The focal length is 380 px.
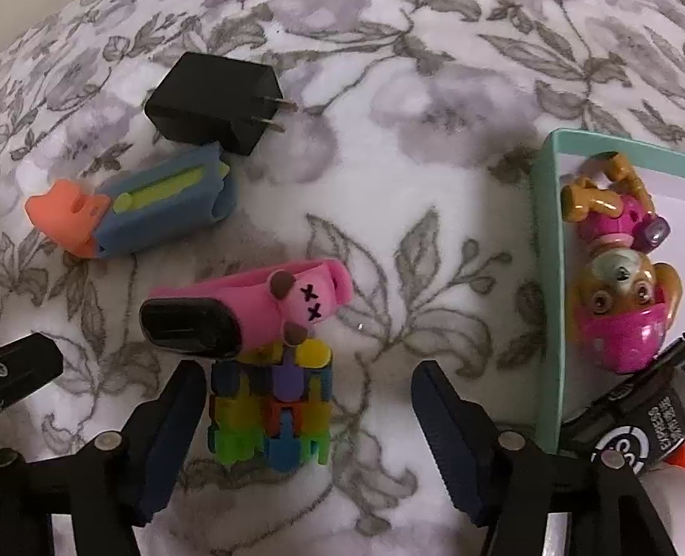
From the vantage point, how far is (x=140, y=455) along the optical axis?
0.219 ft

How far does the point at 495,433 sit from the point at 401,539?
0.064m

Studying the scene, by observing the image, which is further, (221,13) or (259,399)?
(221,13)

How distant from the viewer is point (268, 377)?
100mm

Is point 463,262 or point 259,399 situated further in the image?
point 463,262

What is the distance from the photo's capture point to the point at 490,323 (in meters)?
0.128

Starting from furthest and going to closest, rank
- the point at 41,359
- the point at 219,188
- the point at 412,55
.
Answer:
the point at 412,55
the point at 219,188
the point at 41,359

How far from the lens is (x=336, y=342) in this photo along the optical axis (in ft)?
0.437

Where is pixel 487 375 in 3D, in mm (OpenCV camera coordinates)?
(51, 34, 123)

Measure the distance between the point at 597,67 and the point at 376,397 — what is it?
0.211 m

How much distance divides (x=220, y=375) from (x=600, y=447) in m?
0.114

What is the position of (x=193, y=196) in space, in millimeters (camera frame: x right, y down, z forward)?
(-59, -33, 139)

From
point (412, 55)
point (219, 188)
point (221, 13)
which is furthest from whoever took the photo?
point (221, 13)

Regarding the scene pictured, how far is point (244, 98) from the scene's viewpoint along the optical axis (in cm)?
14.1

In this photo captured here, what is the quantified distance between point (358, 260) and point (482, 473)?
9.0cm

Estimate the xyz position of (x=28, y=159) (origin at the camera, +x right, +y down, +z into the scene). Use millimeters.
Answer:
(-204, -78, 174)

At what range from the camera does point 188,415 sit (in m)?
0.095

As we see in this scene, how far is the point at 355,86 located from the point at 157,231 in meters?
0.112

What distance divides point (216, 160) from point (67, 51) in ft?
0.915

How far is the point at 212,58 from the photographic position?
5.81 inches

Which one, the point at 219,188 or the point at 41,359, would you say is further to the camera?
the point at 219,188

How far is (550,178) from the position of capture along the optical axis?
0.112 m

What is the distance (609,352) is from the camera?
9.1 centimetres
